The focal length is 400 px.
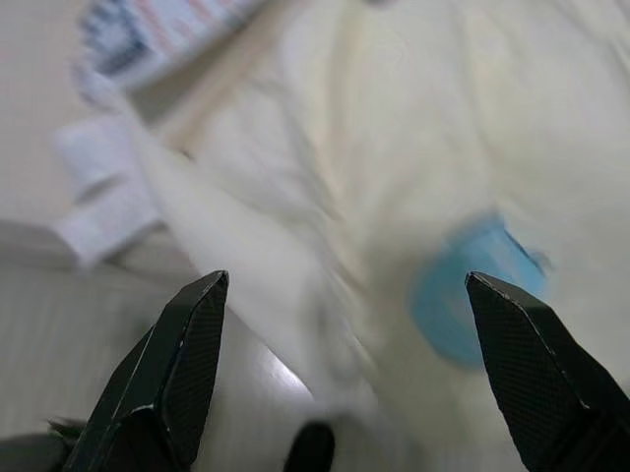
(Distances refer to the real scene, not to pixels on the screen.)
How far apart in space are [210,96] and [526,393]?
0.250 m

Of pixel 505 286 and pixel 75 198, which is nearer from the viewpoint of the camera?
pixel 505 286

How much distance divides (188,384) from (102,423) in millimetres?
17

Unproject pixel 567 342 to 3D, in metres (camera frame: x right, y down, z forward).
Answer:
(0.050, 0.022, 0.078)

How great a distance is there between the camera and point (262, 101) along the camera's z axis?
264mm

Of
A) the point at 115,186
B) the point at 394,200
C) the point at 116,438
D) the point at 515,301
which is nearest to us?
the point at 116,438

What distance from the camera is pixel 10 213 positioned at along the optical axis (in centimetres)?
33.3

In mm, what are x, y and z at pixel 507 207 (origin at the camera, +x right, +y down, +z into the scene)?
(107, -13, 221)

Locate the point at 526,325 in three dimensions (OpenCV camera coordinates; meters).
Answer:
(0.045, 0.020, 0.084)

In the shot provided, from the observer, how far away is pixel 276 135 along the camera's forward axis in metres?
0.258

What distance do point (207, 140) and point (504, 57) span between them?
204 mm

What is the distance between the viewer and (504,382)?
9.3 cm

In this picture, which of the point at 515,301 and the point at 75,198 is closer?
the point at 515,301

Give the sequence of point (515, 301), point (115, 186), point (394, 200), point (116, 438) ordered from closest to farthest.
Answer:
point (116, 438) → point (515, 301) → point (394, 200) → point (115, 186)

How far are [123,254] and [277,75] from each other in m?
0.195

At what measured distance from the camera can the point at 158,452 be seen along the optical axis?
7.0cm

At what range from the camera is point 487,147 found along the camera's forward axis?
23.0 cm

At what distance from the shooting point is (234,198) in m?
0.275

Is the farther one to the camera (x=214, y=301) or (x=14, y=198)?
(x=14, y=198)

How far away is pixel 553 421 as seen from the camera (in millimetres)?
74

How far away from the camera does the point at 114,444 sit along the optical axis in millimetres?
61

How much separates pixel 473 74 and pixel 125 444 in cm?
26.0

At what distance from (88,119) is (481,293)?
0.337m
